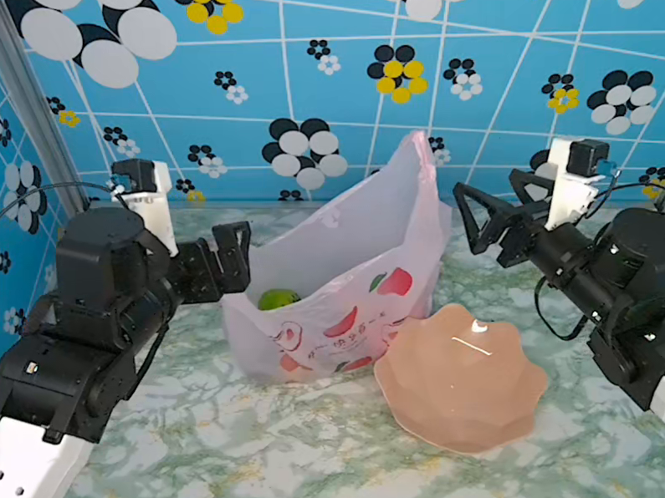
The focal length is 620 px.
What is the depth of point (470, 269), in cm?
113.1
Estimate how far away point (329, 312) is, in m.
0.840
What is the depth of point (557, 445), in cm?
92.3
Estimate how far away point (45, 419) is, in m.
0.426
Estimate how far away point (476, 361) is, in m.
0.993
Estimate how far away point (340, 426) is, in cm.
94.0
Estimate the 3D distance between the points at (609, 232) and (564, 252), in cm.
7.5
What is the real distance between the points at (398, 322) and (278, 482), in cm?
29.1
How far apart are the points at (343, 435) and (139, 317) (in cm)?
50.3
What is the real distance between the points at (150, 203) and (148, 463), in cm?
50.0
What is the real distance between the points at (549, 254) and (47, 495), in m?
0.494
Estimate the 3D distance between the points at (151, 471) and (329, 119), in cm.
66.2
